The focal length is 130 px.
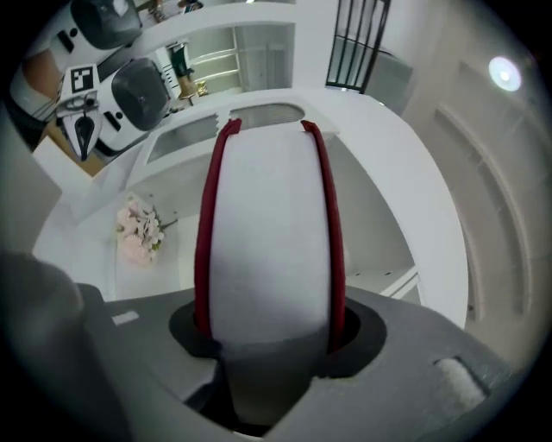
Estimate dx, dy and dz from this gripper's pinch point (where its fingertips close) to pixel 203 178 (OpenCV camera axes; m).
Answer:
(-0.197, -0.163, 0.226)

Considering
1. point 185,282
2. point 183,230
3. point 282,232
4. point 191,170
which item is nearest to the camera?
point 282,232

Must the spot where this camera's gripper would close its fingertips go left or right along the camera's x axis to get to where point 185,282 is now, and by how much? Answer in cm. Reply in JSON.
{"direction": "left", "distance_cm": 31.0}

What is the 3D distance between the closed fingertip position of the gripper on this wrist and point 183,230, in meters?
0.486

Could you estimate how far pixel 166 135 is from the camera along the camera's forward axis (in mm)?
330

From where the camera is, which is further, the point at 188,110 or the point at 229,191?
the point at 188,110

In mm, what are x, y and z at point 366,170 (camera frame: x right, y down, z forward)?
(209, -109, 260)

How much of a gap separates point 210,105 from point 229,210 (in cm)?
143.1

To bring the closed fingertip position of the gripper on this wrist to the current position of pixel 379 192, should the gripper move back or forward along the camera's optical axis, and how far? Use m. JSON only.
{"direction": "forward", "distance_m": 0.131}

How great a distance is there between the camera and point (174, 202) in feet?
1.217

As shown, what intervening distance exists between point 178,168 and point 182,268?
0.338 m

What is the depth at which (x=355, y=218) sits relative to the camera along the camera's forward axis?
0.336m

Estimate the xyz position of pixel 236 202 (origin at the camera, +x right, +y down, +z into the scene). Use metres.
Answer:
(-0.021, -0.008, 0.067)

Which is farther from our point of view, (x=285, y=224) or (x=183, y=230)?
(x=183, y=230)

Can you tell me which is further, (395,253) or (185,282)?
(185,282)

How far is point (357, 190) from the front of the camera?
30.4cm

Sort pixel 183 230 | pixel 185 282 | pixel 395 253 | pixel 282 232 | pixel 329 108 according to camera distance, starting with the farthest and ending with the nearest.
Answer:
pixel 329 108 > pixel 183 230 > pixel 185 282 > pixel 395 253 > pixel 282 232

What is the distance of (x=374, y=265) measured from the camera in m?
0.283

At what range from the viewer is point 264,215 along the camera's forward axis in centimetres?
6.6

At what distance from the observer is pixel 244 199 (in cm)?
6.8

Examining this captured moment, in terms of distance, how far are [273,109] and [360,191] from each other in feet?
1.248

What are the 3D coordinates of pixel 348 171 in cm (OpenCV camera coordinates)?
(19.5, -12.5, 31.9)

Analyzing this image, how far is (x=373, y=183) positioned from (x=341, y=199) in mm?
137

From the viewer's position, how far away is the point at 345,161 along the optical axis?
317 millimetres

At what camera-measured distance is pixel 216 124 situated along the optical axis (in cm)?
32.8

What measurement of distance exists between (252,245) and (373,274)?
13.65 inches

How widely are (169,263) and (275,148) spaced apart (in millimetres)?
521
